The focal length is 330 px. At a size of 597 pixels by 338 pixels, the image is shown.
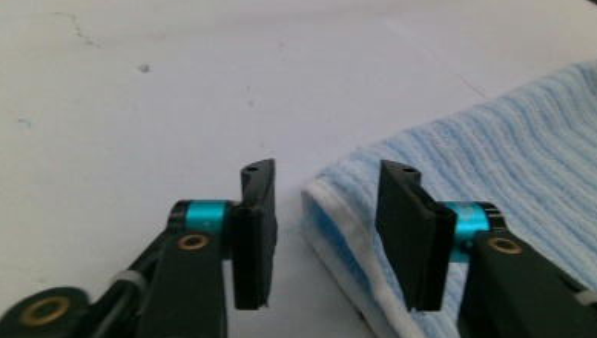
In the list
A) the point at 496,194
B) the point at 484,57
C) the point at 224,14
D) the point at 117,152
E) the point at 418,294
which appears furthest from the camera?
the point at 484,57

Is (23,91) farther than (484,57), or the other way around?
(484,57)

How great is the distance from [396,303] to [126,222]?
98 mm

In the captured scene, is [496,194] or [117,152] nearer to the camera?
[117,152]

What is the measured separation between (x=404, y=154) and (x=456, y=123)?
40 millimetres

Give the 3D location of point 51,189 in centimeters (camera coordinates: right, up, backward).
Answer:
(-9.0, -0.8, -11.9)

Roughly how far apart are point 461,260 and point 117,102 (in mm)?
153

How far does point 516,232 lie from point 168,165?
14.7 centimetres

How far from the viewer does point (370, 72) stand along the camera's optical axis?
211mm

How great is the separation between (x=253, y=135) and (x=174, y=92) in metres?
0.047

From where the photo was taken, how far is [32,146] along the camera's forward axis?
129mm

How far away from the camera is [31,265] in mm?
102

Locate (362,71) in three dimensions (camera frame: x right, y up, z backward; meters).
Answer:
(0.041, 0.061, -0.210)

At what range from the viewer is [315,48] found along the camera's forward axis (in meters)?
0.217

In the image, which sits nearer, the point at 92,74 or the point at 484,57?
the point at 92,74

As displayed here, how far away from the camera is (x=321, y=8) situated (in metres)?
0.256

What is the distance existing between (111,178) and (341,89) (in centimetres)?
12.7

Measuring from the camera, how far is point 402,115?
18.9 cm

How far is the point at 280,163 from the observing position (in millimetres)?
148

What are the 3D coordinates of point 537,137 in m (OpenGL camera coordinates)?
(0.135, 0.018, -0.188)

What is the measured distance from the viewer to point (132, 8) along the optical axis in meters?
0.206

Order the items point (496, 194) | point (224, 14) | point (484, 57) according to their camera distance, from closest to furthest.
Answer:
point (496, 194) → point (224, 14) → point (484, 57)

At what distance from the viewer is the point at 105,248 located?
4.31 inches
